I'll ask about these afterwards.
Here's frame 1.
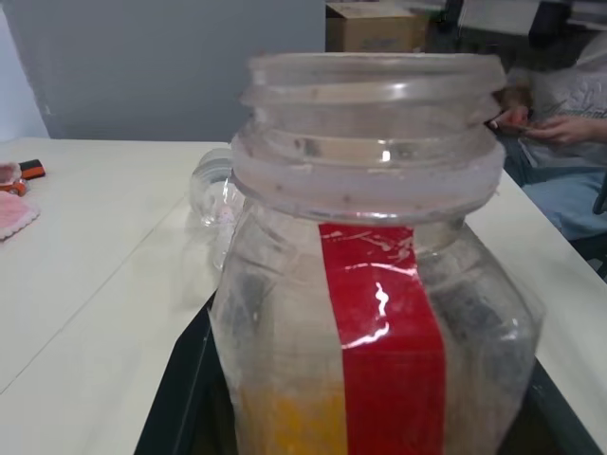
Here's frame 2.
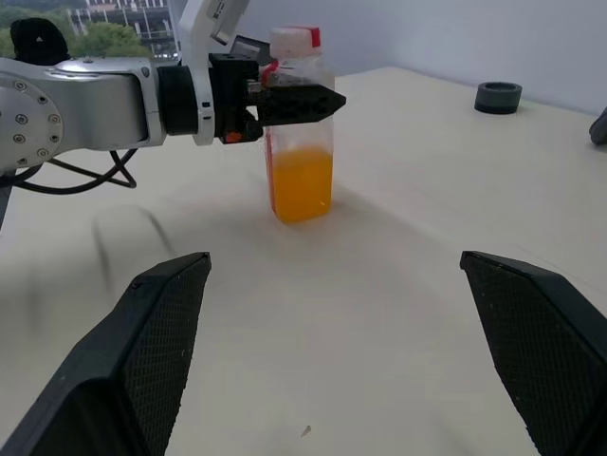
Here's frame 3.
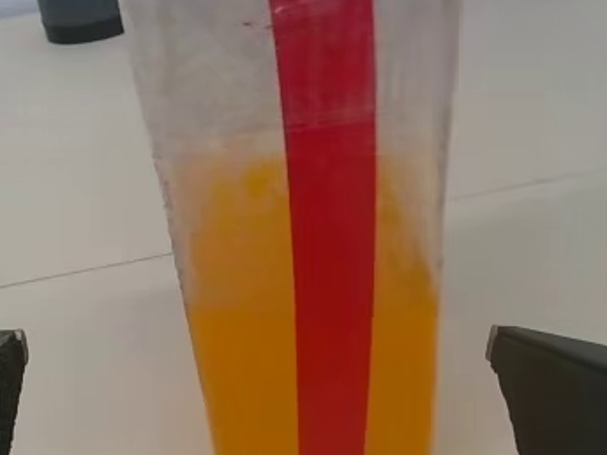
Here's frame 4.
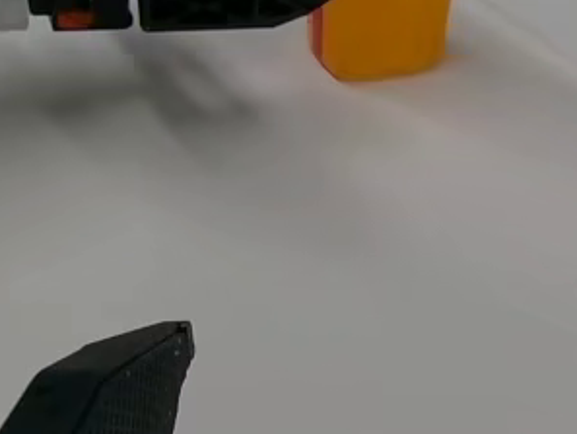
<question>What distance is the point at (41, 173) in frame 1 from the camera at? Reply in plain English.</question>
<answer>It's roughly 50.5 cm from the lens.</answer>
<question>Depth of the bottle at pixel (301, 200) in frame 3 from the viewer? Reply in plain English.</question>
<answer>11.0 cm.</answer>
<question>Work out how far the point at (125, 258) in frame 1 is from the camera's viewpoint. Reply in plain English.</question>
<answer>About 34.2 cm from the camera.</answer>
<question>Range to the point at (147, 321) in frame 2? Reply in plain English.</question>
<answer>Somewhere near 6.5 cm.</answer>
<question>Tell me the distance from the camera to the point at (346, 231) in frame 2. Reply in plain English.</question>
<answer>It's about 34.3 cm away.</answer>
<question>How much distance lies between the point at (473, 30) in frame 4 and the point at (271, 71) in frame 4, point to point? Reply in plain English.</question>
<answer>Around 10.8 cm, point to point.</answer>
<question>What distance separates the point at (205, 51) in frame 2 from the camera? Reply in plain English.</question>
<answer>It's 25.7 cm away.</answer>
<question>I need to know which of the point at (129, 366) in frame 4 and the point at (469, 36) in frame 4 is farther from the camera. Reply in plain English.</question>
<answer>Probably the point at (469, 36) in frame 4.</answer>
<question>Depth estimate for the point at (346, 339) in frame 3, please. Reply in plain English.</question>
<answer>Roughly 12.1 cm.</answer>
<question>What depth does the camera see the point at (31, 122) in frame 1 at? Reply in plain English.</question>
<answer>72.8 cm or so.</answer>
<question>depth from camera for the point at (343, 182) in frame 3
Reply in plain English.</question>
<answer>Approximately 11.0 cm.</answer>
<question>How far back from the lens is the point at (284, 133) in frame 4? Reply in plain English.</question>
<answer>Roughly 30.4 cm.</answer>
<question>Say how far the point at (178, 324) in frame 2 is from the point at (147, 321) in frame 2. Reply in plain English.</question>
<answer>I get 1.2 cm.</answer>
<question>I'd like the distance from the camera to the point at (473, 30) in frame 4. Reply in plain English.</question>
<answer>The camera is 37.7 cm from the point at (473, 30) in frame 4.</answer>
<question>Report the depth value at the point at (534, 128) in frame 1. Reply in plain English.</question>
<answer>I'd say 97.6 cm.</answer>
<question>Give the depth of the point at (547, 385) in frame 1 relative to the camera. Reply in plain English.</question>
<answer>Around 6.7 cm.</answer>
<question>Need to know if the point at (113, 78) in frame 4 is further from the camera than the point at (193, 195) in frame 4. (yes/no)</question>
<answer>yes</answer>
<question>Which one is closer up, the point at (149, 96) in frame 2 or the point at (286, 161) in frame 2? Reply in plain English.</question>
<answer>It's the point at (149, 96) in frame 2.</answer>
